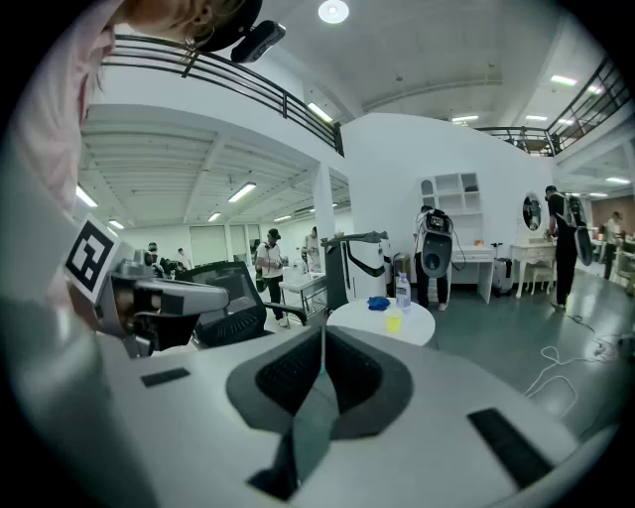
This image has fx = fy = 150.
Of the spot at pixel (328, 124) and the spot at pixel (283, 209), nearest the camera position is the spot at pixel (328, 124).
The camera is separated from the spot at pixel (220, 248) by 5.13 metres.
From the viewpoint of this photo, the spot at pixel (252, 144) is 1.80 metres away.
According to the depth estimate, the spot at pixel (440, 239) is 1.23 metres from the camera.
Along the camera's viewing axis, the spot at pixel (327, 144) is 2.69 metres out.
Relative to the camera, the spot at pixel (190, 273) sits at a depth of 0.68 metres.
